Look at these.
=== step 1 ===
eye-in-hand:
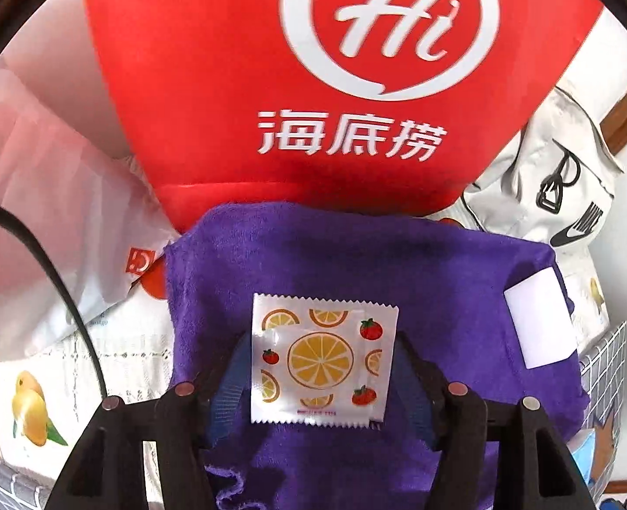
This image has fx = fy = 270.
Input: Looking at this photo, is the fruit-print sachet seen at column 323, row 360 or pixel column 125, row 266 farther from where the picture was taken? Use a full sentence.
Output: For the fruit-print sachet seen at column 323, row 360 versus pixel column 125, row 266, the deeper object is pixel column 125, row 266.
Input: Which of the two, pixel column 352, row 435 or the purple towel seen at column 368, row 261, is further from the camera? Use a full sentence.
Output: Between pixel column 352, row 435 and the purple towel seen at column 368, row 261, the object deeper in the scene is the purple towel seen at column 368, row 261.
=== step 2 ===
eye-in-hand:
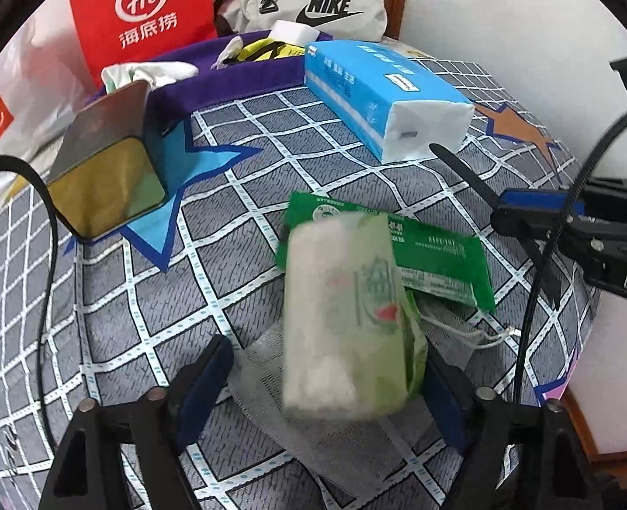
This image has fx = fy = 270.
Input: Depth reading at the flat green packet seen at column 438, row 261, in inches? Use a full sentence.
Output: The depth of the flat green packet seen at column 438, row 261 is 5.6 in.
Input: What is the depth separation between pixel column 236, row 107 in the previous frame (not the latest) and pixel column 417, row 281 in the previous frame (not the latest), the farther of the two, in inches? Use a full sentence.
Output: Depth-wise, pixel column 417, row 281 in the previous frame (not the latest) exceeds pixel column 236, row 107 in the previous frame (not the latest) by 3.6 in.
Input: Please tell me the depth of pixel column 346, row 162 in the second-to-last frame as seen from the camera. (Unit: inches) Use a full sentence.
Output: The camera is separated from pixel column 346, row 162 in the second-to-last frame by 5.4 in.
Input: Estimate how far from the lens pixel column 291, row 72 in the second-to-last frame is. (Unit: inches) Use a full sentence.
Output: The distance between the lens and pixel column 291, row 72 in the second-to-last frame is 3.3 in.
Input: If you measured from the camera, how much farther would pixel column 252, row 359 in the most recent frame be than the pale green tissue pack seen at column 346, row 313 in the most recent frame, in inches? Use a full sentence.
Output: Taking the pale green tissue pack seen at column 346, row 313 in the most recent frame as the reference, pixel column 252, row 359 in the most recent frame is farther away by 1.1 in.
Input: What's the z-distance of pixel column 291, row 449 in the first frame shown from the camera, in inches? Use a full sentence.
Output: The photo places pixel column 291, row 449 in the first frame shown at a depth of 4.9 in.
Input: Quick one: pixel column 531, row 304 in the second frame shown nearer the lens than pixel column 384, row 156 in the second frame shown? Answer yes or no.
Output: Yes.
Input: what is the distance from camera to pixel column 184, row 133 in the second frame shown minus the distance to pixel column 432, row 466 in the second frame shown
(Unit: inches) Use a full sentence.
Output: Pixel column 184, row 133 in the second frame shown is farther from the camera than pixel column 432, row 466 in the second frame shown by 4.6 in.
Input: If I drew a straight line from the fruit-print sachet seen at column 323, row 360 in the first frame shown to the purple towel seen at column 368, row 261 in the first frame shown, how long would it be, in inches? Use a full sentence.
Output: From the fruit-print sachet seen at column 323, row 360 in the first frame shown to the purple towel seen at column 368, row 261 in the first frame shown it is 3.3 in.
